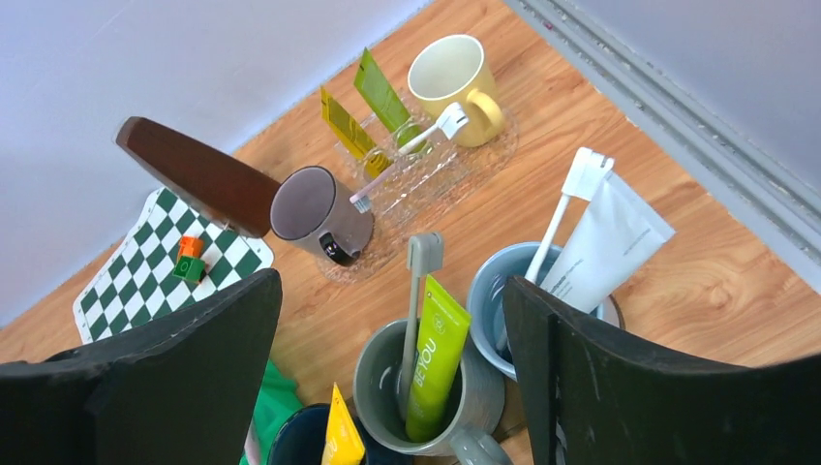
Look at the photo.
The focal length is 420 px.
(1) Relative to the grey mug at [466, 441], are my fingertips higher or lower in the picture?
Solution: In the picture, the fingertips appear higher than the grey mug at [466, 441].
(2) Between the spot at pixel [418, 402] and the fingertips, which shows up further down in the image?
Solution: The spot at pixel [418, 402] is further down in the image.
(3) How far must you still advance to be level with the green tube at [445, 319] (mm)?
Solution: About 45 mm, forward only.
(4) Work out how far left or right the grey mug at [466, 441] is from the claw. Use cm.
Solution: 4.5 cm right, roughly.
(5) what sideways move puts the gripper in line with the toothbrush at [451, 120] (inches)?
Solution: Close to 1.7 in right.
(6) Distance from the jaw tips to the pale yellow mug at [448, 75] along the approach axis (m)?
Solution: 0.332 m more.
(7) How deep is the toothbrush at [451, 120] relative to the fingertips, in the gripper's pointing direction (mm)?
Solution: Looks like 216 mm.
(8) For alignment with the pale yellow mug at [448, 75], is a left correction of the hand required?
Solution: Nope
